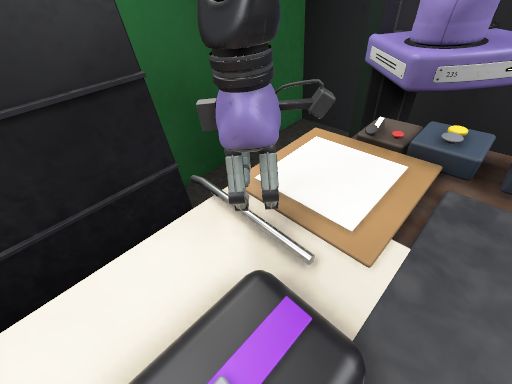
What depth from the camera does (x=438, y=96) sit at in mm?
1433

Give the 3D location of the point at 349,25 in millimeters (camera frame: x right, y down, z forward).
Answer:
(615, -1095, 1579)

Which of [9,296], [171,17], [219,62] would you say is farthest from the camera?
[171,17]

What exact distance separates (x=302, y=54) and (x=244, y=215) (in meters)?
1.965

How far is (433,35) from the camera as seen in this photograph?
0.518 meters

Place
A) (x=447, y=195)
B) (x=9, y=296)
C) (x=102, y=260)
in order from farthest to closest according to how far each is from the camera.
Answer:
(x=102, y=260) → (x=9, y=296) → (x=447, y=195)

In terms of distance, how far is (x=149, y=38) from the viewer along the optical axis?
1132mm

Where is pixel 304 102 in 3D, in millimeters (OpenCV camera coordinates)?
(50, -92, 247)

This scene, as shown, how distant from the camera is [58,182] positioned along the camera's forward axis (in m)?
0.735

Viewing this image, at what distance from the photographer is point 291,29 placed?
5.641ft

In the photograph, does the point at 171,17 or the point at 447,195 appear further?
the point at 171,17

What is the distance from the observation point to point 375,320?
9.14 inches

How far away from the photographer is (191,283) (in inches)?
11.08

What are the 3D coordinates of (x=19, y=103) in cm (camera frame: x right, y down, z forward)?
(-59.7, -22.3, 60.6)

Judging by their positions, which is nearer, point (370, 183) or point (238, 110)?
point (238, 110)

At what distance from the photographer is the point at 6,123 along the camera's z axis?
60.5cm

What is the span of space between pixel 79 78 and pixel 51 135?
7.02 inches

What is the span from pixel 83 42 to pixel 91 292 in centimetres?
68.4

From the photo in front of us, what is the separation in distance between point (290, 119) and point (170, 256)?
2022 mm

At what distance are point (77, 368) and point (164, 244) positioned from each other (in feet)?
0.480

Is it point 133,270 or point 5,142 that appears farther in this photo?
point 5,142

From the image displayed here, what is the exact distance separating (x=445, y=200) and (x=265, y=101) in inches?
11.75

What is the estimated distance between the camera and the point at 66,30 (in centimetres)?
61.0
